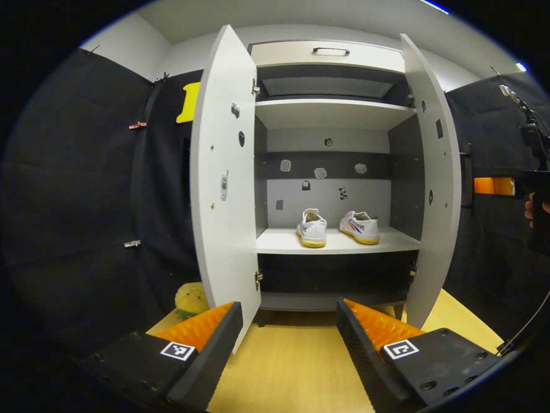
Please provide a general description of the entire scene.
A white cabinet stands with both of its doors open, and a pair of white shoes rests on one of its shelves. Two gripper fingers with orange parts and square markers extend into the view from below. Dark coverings hang on either side of the cabinet.
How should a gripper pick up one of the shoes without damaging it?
It should grasp the shoe gently but firmly by its sides, without crushing the soft upper.
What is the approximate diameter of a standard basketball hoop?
A standard basketball hoop has an inner diameter of approximately 46 centimetres, or 18 inches.
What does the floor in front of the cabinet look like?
The floor is a light, yellowish-brown surface that resembles wood.
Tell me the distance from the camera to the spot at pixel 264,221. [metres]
0.698 metres
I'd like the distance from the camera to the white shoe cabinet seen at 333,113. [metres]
0.551 metres
